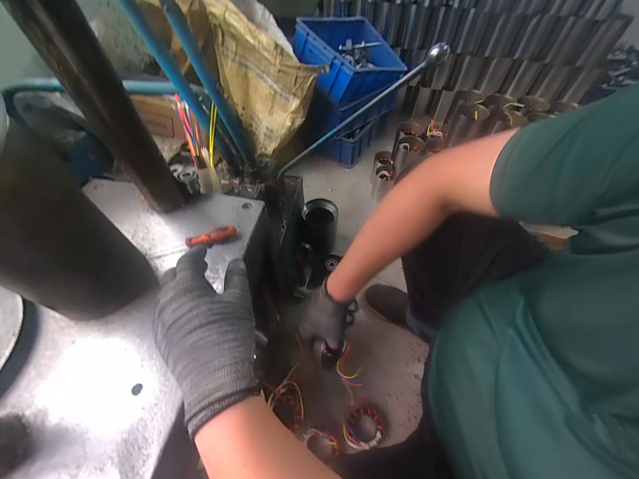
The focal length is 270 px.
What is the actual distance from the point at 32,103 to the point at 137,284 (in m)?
0.763

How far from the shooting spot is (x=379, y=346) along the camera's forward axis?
31.74 inches

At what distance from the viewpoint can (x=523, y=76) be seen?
53.74 inches

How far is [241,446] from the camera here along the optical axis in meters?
0.201

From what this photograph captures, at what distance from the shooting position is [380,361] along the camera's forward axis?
30.86 inches

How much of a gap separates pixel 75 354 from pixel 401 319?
2.491 feet

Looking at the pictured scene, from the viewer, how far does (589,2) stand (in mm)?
1060

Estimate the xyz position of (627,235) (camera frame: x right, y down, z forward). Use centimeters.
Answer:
(21.8, -0.3, 19.4)

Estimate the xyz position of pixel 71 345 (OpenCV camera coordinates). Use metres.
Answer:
(-0.342, 0.147, 0.380)

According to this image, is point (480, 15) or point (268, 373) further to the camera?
point (480, 15)

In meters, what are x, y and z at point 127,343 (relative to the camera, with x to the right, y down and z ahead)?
(-0.267, 0.144, 0.382)

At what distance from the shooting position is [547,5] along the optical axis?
1.124 m

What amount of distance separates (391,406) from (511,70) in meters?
1.613

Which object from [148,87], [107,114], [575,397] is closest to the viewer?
[575,397]

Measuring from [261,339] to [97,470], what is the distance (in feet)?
1.551

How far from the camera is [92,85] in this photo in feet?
1.145

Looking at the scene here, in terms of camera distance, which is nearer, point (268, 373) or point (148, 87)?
point (148, 87)

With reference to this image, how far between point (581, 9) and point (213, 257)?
1.665 metres

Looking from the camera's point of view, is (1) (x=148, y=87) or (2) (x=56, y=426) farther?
(1) (x=148, y=87)

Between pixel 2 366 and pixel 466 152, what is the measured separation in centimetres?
66.3

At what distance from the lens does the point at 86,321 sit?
1.306ft

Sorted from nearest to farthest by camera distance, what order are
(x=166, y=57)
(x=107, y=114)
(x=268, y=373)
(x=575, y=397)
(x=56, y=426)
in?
(x=575, y=397)
(x=56, y=426)
(x=107, y=114)
(x=166, y=57)
(x=268, y=373)

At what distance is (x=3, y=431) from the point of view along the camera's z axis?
1.004 ft
